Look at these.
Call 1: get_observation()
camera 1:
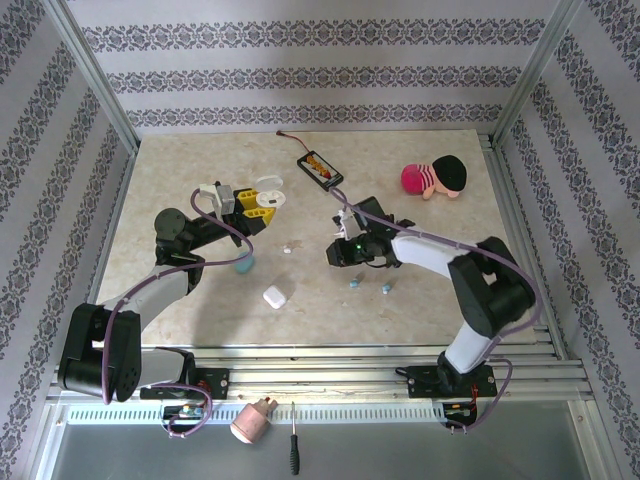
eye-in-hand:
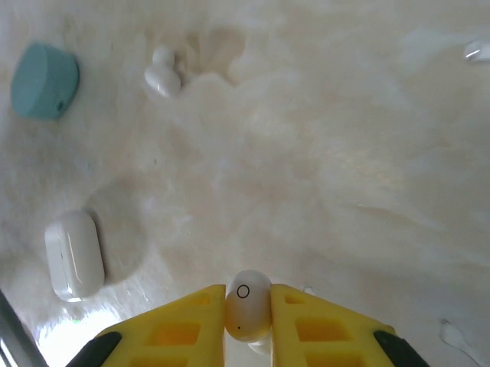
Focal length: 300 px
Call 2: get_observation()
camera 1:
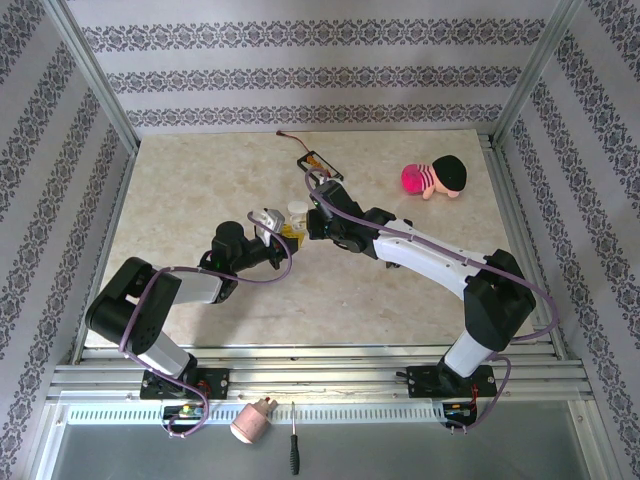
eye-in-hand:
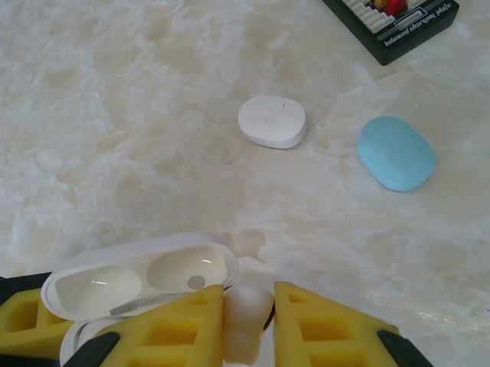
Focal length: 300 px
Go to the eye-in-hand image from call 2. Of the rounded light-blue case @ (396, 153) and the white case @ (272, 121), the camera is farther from the white case.
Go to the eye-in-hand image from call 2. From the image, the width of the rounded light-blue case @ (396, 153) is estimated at 58 millimeters.
